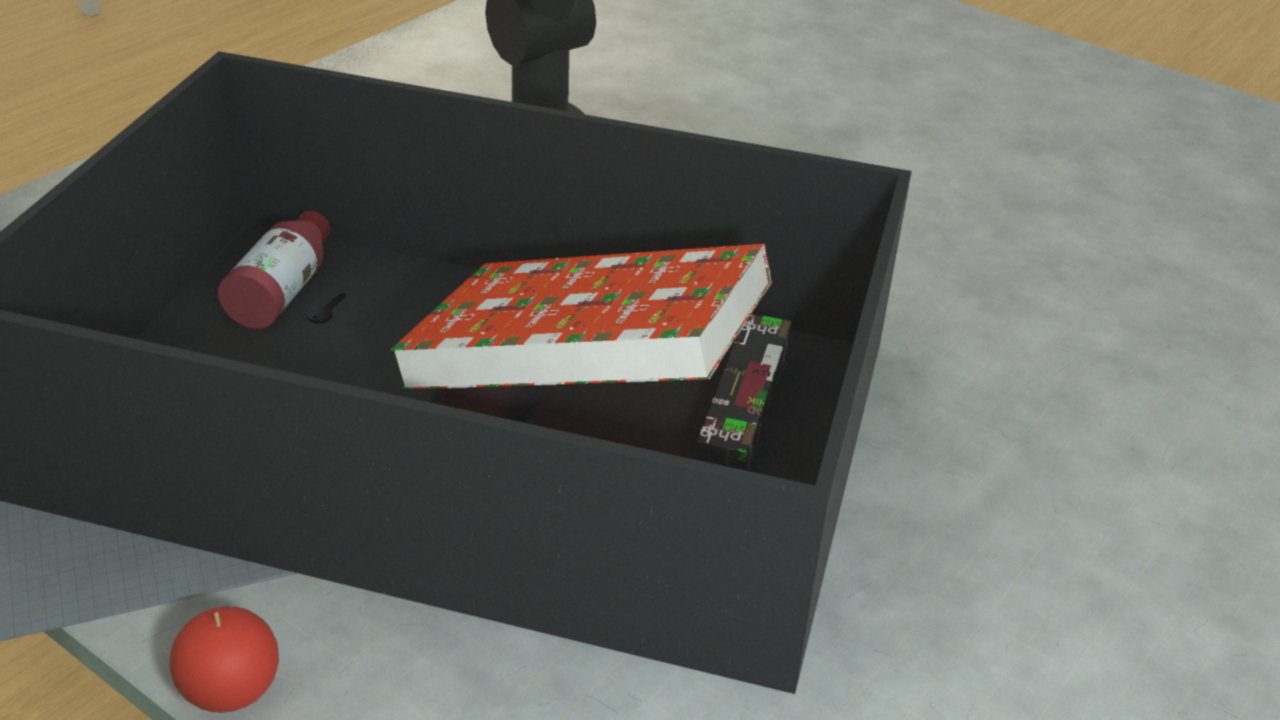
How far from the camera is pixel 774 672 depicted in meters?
0.93

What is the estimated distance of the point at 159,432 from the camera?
3.118ft

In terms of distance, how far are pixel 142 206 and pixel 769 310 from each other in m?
0.52

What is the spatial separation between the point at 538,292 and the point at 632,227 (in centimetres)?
18.9

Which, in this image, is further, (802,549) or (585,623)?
(585,623)

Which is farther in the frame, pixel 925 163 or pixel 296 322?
pixel 925 163

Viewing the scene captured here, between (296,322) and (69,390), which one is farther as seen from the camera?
(296,322)

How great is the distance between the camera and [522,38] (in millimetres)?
1371

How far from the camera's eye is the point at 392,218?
4.244ft

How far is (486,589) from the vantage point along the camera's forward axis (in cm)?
95.3

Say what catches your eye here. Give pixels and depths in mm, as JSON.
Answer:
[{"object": "box", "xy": [745, 394], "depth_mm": 1101}, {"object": "book", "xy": [588, 320], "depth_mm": 994}]

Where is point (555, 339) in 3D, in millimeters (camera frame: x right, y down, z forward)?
(-57, -14, 975)

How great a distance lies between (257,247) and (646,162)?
33.6cm

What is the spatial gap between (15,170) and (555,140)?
7.712ft

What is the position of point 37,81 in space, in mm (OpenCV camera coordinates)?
(-1450, -670, 3487)

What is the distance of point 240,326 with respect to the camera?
1.21m

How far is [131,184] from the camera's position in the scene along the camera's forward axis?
114.3 cm

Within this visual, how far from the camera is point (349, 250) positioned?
4.312 ft
